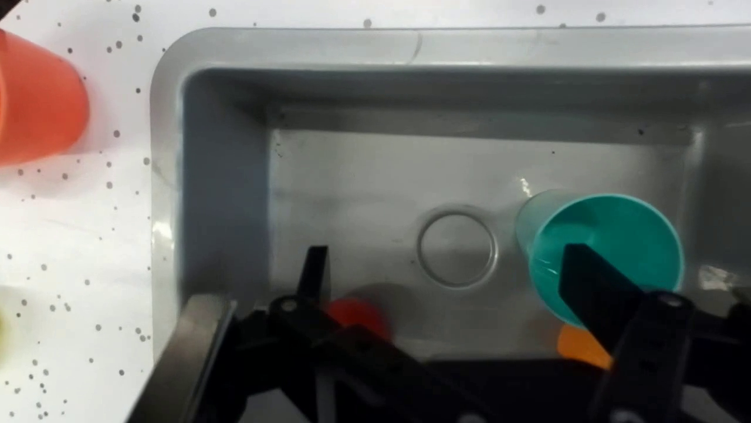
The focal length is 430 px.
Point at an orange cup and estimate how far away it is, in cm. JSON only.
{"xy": [43, 91], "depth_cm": 16.0}
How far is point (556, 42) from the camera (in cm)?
14.0
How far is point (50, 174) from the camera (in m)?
0.189
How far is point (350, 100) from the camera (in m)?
0.210
